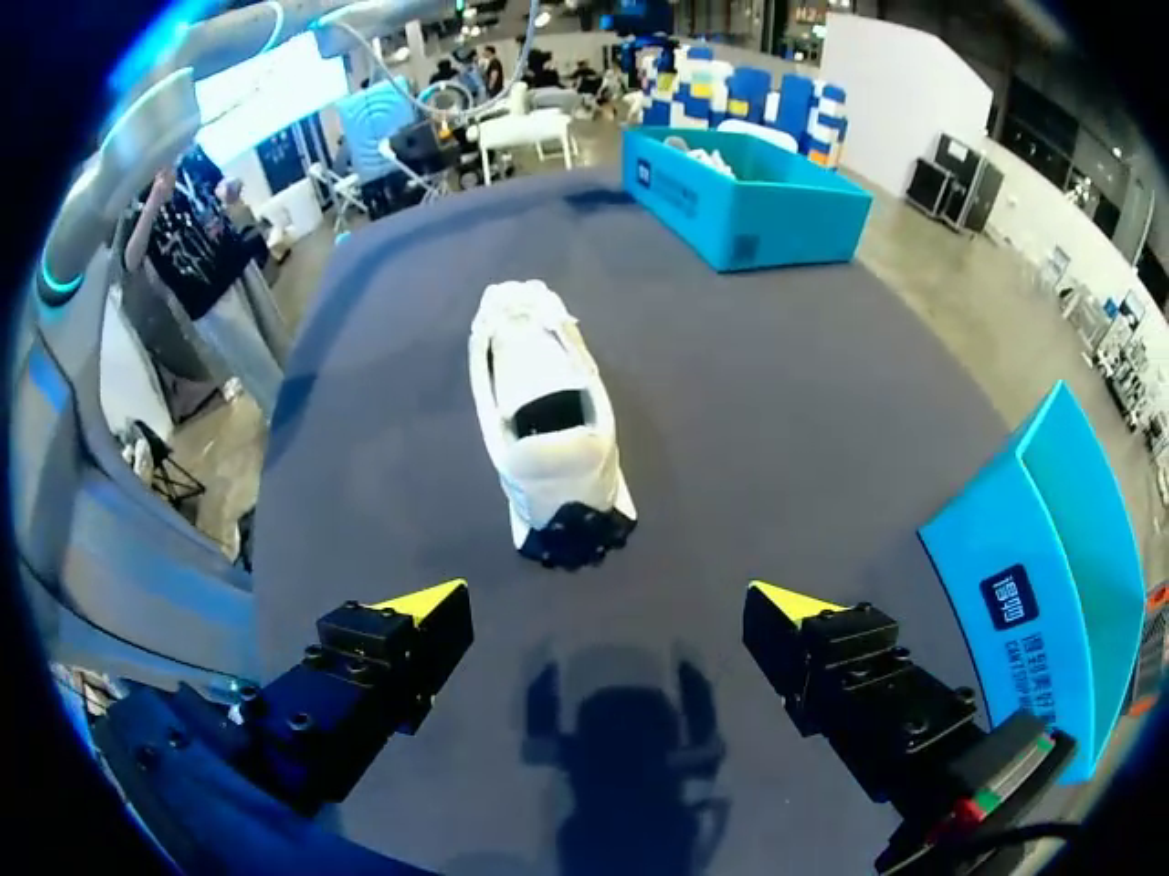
The blue box @ (789, 210) is the target. Which way does the shoe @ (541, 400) have to move in the image to reach it, right or left? Answer: Right
Compared with 2 inches, is the shoe narrower? Yes or no? Answer: No
Does the shoe have to move farther from or closer to the camera to get to the blue box @ (789, 210)? Answer: Farther
vertically in the picture, does the blue box @ (789, 210) go down or up to reach the shoe? Answer: Down
